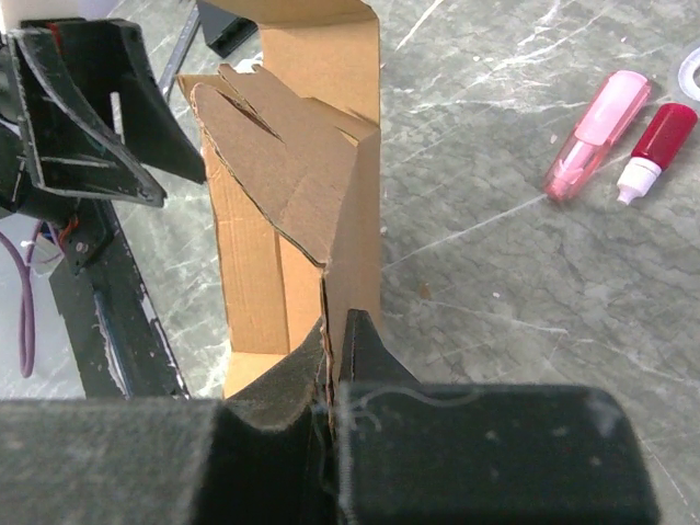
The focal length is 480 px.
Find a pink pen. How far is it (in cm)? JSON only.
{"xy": [620, 95], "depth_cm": 27.9}
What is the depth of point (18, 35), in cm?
27.1
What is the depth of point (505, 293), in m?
0.30
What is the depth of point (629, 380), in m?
0.25
